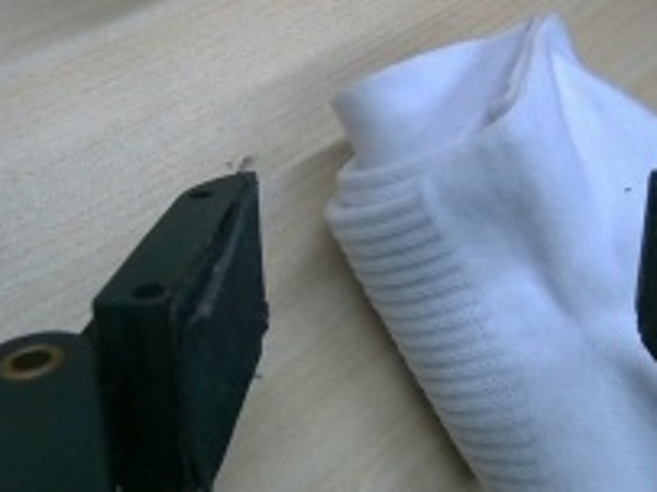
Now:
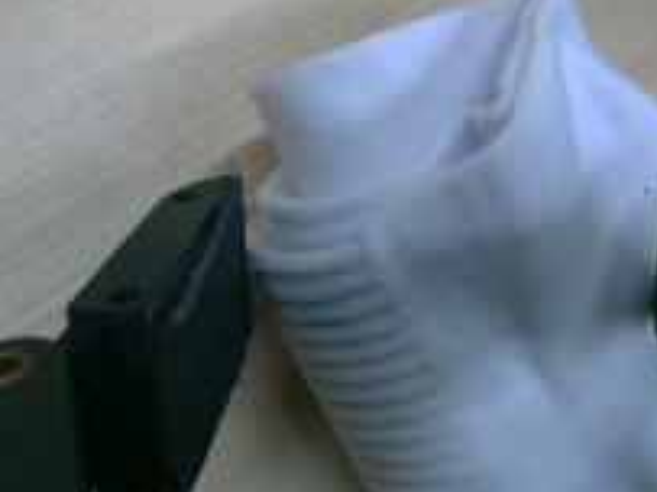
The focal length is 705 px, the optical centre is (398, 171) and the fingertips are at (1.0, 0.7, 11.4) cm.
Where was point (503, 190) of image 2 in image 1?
[514, 148]
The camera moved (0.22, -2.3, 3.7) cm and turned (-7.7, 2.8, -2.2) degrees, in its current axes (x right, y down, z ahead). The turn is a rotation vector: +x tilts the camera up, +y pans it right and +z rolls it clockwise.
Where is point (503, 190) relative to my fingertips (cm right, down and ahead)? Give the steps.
Same point in image 1: (514, 148)
Lens distortion: small
Without the rotation = (514, 148) rotated by (7.7, -2.8, 2.2) degrees = (483, 57)
Shift in y = 57 − 190 = -133 px
Pixels from centre = 57 − 171 = -114 px
Depth = (focal length × move down − pixels from centre × move ahead) / shift = (705 × (-2.3) − (-114) × 3.7) / (-133) = (-1621.5 − (-421.8)) / (-133) = -1199.7 / (-133) = 9.0 cm
Right of the camera = (x − centre x) × depth / focal length = (503 − 398) × 9.0 / 705 = 1.3 cm
Down from the camera = (y − centre y) × depth / focal length = (190 − 171) × 9.0 / 705 = 0.2 cm
Offset = (right, down, depth) − fingertips = (1.3, 0.2, 9.0) − (1.0, 0.7, 11.4) = (0.3, -0.5, -2.4) cm
Would the fingertips close on that exact spot? maybe
